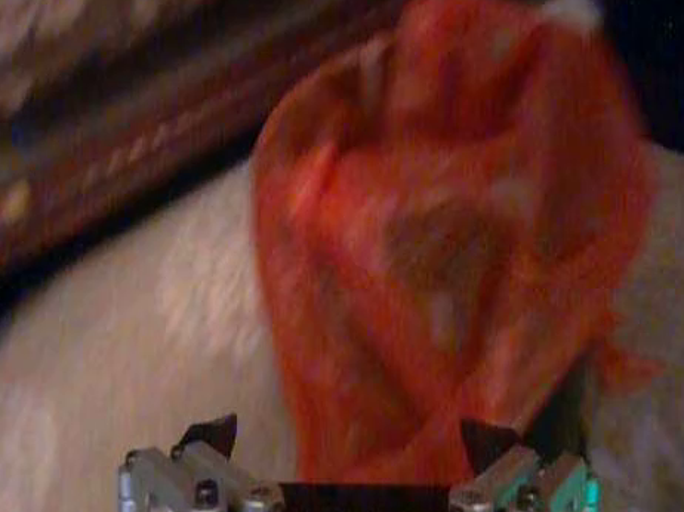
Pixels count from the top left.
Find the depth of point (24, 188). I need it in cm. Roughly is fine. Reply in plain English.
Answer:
Close to 72 cm.
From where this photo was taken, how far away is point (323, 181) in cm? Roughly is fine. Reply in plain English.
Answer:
That's 29 cm.
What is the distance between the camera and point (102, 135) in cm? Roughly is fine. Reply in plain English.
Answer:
It's 76 cm away.
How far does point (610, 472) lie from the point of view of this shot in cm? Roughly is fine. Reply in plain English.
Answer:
Looks like 42 cm.
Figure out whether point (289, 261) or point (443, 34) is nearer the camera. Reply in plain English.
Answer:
Should be point (289, 261).
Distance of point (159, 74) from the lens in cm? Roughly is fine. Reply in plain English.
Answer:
Approximately 78 cm.
